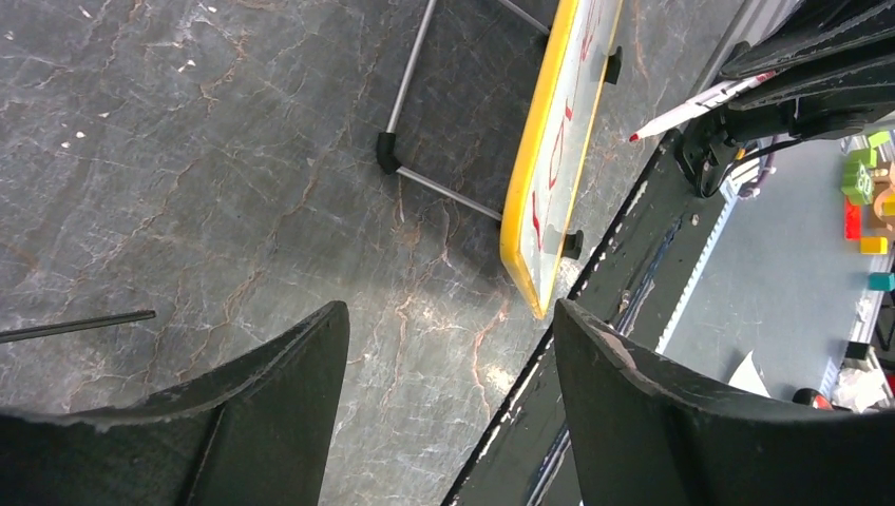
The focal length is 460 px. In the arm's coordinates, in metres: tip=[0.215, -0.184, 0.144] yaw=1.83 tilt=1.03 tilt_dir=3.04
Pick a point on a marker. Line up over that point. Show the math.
Marker: at (691, 103)
Spot straight below the gripper: (330, 296)
Gap right in the image ≈ 0.151 m
Gap up in the image ≈ 0.101 m
Image right, in the arm's axes = (cos(yaw), sin(yaw)) = (cos(1.83), sin(1.83)) = (-0.256, 0.967)
Image up, in the arm's axes = (-sin(yaw), cos(yaw)) = (-0.967, -0.256)
Move = gap right × image right + gap up × image up = 0.151 × (-0.256, 0.967) + 0.101 × (-0.967, -0.256) = (-0.136, 0.120) m
Target = tip + move = (0.215, -0.184) + (-0.136, 0.120) = (0.079, -0.064) m
Length of the move = √((-0.136)² + 0.120²) = 0.181 m
Lined up already (within 0.02 m)? 0.181 ≥ 0.02, so no
